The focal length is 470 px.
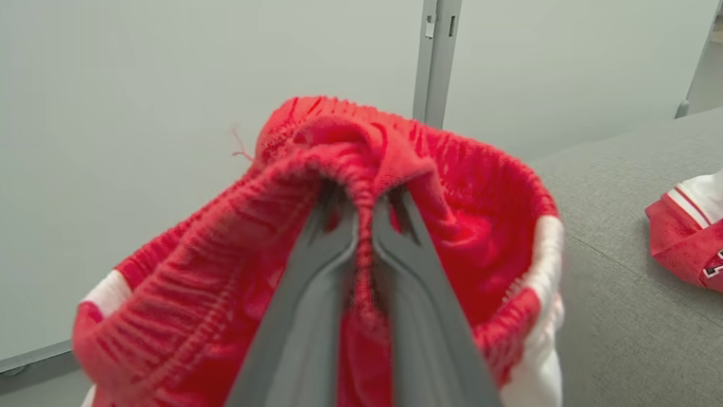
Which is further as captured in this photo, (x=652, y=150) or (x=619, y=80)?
(x=619, y=80)

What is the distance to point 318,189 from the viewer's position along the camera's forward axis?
0.096 metres

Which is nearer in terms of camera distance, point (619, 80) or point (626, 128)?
point (619, 80)

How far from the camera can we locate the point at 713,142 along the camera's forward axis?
0.679m

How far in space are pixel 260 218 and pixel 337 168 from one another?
0.020 meters

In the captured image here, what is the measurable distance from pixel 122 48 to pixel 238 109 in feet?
0.540

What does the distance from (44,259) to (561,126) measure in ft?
3.360

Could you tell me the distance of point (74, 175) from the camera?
54.9 cm

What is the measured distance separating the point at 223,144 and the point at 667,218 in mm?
529

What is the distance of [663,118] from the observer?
52.03 inches

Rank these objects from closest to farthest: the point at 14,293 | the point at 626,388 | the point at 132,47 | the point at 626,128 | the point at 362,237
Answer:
the point at 362,237 → the point at 626,388 → the point at 132,47 → the point at 14,293 → the point at 626,128

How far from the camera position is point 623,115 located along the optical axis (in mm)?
1194

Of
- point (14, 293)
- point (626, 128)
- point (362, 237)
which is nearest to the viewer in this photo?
point (362, 237)

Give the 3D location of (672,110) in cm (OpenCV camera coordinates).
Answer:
(90.1, -27.0, 132.7)

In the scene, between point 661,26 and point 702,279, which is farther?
point 661,26

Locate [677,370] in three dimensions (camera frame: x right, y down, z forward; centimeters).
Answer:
(28.0, 14.8, 42.8)

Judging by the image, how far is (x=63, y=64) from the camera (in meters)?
0.485

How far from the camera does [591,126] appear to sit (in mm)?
1139

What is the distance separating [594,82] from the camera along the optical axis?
1.059 m

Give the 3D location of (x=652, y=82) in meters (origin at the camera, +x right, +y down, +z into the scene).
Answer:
(0.768, -0.318, 1.201)

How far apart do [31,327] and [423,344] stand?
2.354 feet

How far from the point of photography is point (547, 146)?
107.4 centimetres

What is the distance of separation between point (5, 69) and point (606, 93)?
116.9 cm
